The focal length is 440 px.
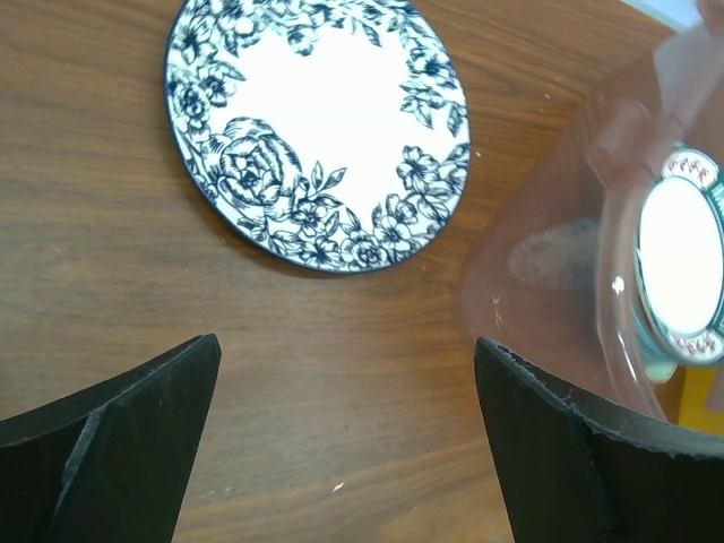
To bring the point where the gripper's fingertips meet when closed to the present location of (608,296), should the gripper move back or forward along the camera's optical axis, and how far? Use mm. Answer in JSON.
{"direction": "forward", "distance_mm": 54}

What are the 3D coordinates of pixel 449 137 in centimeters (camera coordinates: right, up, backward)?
(6.2, 10.6, -34.0)

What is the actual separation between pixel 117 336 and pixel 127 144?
110 millimetres

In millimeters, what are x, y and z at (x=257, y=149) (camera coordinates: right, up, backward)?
(-70, 79, -276)

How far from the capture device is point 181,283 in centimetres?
26.0

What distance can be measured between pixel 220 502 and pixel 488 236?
10.94 inches

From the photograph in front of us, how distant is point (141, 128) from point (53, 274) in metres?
0.095

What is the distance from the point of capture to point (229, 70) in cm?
27.1

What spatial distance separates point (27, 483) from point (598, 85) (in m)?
0.549

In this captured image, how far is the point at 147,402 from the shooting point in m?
0.100

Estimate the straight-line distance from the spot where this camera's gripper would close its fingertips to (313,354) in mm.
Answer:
153

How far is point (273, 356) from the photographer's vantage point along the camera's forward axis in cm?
28.2

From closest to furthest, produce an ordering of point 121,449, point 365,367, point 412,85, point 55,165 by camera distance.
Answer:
point 121,449 → point 55,165 → point 365,367 → point 412,85

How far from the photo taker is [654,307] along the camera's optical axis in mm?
397

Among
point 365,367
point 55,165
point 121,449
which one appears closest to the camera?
point 121,449

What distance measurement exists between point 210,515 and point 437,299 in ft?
0.690

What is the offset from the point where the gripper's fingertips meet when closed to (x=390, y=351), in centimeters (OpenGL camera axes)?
(2.4, -3.1, -17.5)

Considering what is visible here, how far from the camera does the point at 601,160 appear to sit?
219 mm

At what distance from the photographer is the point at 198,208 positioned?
26.8cm

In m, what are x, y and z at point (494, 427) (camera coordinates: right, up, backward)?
(0.036, -0.043, -0.125)

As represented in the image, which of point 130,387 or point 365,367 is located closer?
point 130,387

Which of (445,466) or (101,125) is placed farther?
(445,466)

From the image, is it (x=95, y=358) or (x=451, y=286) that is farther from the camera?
(x=451, y=286)

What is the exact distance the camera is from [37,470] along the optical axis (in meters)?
0.067

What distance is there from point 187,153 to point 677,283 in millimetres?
436

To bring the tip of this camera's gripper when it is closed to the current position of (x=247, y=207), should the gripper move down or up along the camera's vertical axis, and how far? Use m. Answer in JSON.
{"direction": "up", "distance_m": 0.065}

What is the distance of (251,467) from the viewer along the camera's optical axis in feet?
0.891
